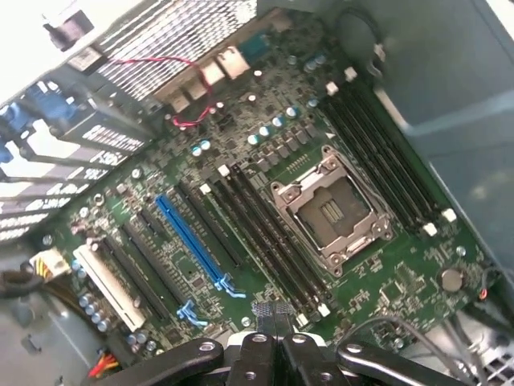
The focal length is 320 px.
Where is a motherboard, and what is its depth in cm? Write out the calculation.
Position in the image: (295, 200)
Edges: (123, 338), (403, 138)
Apparent size = √((403 − 123)² + (338 − 138)²) = 344 px
Physical size ≈ 31.3 cm
Depth = focal length × physical size ÷ apparent size = 320 × 31.3 ÷ 344 = 29.1 cm
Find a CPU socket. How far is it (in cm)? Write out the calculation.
Position in the image: (338, 213)
Edges: (306, 173), (362, 248)
Apparent size = √((362 − 306)² + (248 − 173)²) = 94 px
Physical size ≈ 8.4 cm
Depth = focal length × physical size ÷ apparent size = 320 × 8.4 ÷ 94 = 28.6 cm
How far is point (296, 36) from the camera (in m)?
0.283
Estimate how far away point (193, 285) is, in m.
0.287
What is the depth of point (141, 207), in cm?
28.7
